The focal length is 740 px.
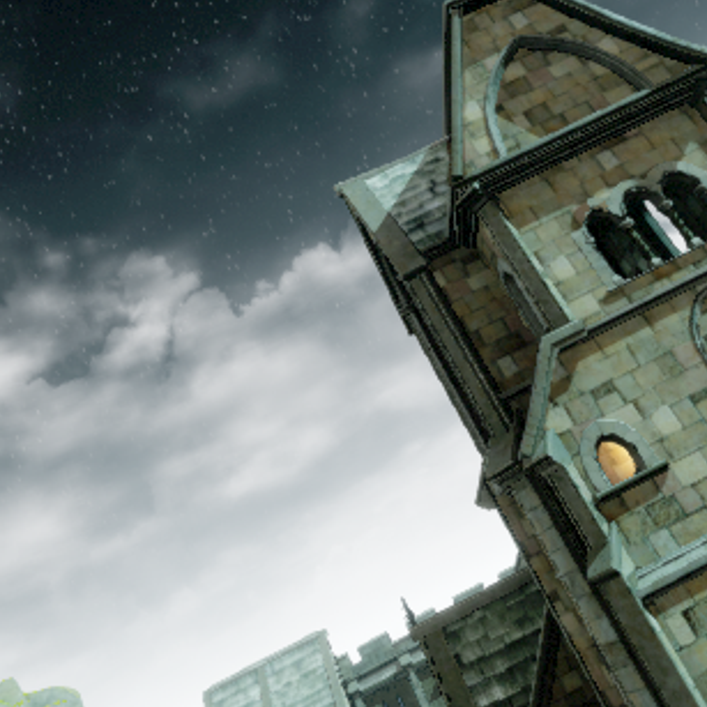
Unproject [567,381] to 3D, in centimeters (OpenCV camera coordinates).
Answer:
(431, 44, 1506)

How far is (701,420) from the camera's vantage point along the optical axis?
47.8ft

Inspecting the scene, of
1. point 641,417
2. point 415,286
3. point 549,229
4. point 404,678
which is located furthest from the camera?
point 404,678

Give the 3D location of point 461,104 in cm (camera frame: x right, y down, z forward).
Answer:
(253, -583, 1649)

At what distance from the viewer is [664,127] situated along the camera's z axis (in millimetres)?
16496

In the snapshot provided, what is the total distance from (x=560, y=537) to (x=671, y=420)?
3.43 meters

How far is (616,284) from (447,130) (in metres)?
9.05

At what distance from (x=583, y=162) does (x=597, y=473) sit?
6.91 meters

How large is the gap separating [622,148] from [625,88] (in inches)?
65.0

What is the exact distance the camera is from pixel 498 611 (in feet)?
82.4

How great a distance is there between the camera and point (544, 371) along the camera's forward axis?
14.8 metres

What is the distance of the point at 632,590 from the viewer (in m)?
13.5

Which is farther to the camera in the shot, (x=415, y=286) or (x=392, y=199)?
(x=392, y=199)

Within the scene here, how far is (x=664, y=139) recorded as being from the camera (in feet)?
53.8

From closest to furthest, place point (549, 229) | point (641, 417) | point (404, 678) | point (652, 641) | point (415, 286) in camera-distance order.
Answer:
point (652, 641)
point (641, 417)
point (549, 229)
point (415, 286)
point (404, 678)

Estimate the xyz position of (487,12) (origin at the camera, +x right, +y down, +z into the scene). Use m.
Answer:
(3.38, -8.63, 17.61)

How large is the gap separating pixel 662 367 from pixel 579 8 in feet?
28.9

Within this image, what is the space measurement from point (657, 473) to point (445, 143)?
1162 centimetres

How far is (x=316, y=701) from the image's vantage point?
47670 millimetres

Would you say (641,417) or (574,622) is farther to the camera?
(574,622)

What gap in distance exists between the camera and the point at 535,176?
1648cm

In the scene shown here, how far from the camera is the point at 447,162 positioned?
2096 centimetres

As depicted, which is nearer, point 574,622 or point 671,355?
point 671,355
